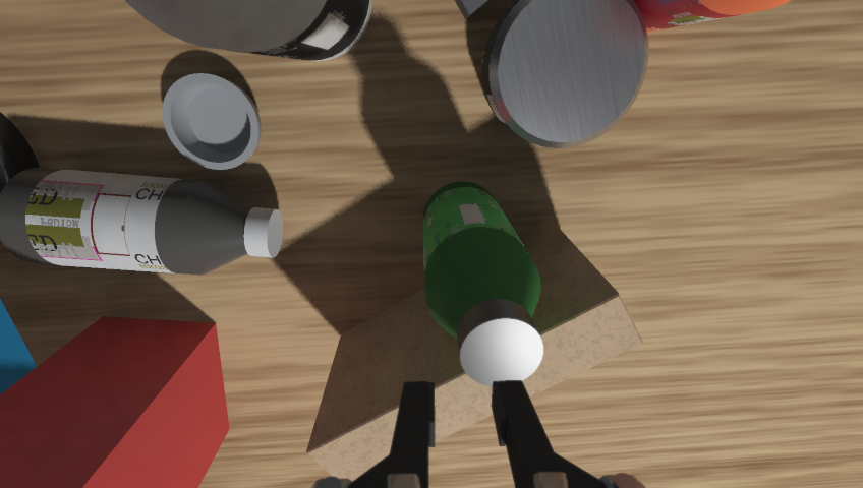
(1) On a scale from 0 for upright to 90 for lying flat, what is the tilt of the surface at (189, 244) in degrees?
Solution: 60
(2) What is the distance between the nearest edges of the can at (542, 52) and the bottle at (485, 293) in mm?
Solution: 39
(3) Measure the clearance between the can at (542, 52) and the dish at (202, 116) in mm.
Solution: 133
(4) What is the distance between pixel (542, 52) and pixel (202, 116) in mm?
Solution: 201
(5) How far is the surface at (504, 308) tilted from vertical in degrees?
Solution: 0
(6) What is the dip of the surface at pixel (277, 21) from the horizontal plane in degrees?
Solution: 59
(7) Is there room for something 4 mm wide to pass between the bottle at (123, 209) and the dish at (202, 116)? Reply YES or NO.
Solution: YES.
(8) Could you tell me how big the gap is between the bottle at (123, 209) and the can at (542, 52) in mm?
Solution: 143
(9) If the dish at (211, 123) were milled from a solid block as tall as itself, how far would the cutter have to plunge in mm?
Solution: 13
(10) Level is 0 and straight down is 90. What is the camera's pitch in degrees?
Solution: 67
